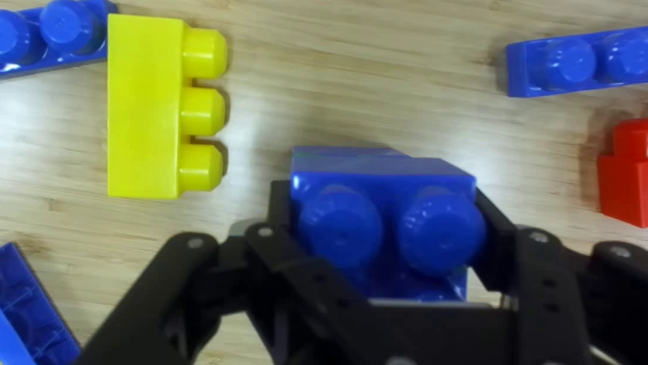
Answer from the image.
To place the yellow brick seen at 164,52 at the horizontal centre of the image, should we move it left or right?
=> Right.
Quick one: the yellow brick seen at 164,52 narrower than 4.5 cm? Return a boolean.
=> False
